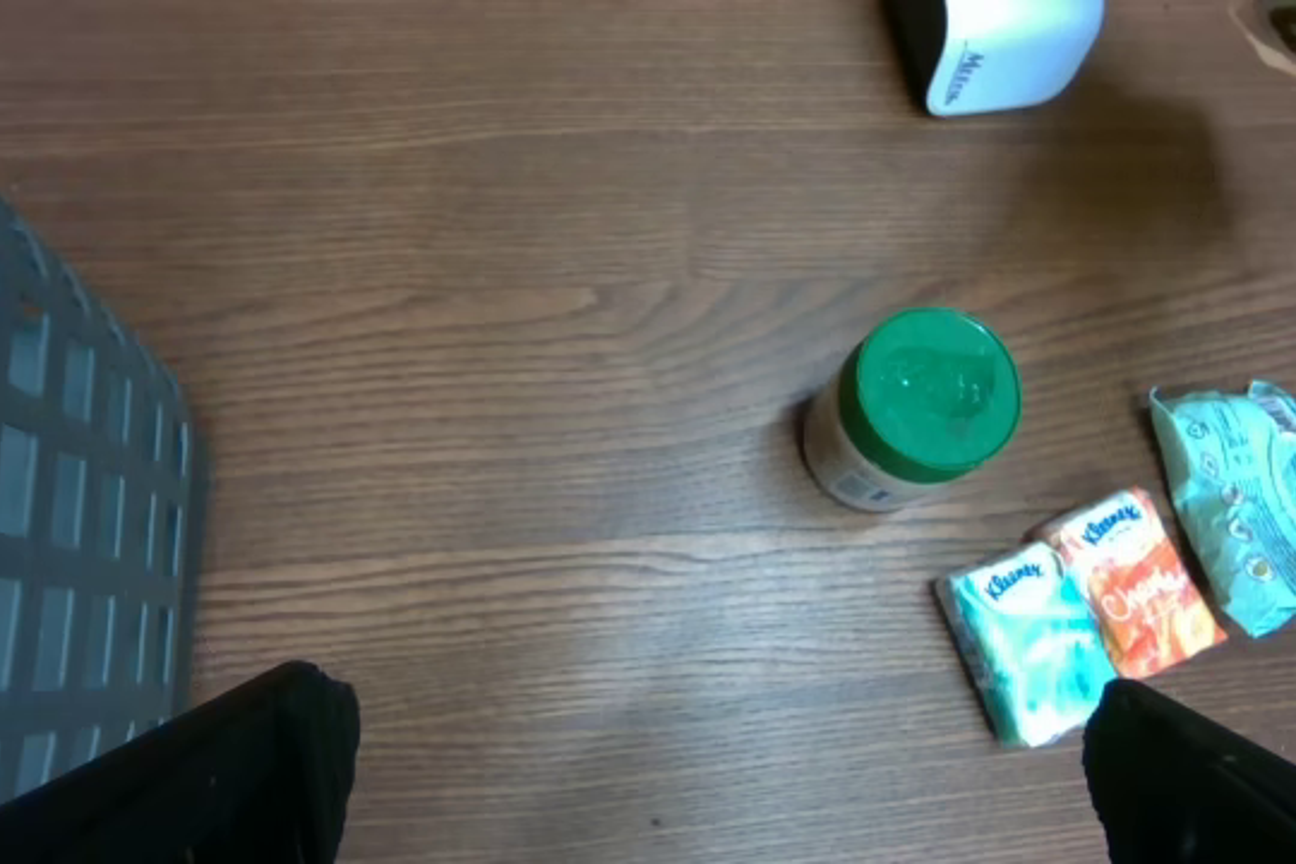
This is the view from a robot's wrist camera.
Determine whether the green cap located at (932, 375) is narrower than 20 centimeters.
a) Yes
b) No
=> a
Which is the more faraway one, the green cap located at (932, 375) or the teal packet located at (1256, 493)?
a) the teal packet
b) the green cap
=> a
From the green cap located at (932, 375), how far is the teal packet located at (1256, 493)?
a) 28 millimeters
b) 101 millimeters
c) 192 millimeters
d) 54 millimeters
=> c
